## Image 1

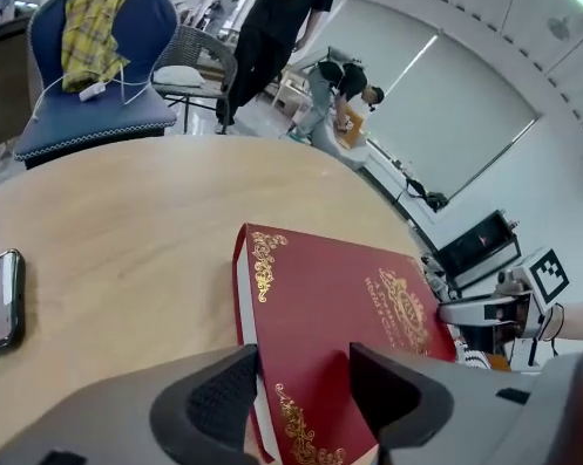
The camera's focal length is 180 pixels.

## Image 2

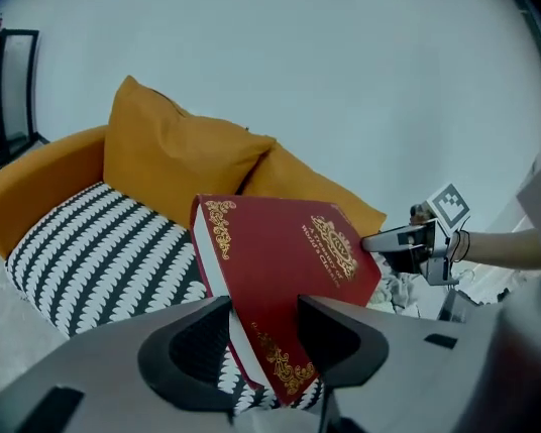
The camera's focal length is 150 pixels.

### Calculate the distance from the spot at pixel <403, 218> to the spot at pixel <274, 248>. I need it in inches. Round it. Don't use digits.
Thirty-one inches.

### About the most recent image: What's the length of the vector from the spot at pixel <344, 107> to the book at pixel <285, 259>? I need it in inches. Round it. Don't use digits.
Twenty-one inches.

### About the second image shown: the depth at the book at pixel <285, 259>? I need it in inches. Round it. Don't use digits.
Five inches.

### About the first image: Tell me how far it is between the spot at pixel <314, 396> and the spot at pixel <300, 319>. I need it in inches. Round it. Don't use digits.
Two inches.

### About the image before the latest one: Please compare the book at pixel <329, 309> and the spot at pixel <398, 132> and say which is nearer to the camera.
The book at pixel <329, 309>.

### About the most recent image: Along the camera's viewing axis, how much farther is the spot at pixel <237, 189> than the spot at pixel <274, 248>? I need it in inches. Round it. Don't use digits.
Eleven inches.

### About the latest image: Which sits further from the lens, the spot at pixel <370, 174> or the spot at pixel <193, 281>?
The spot at pixel <370, 174>.

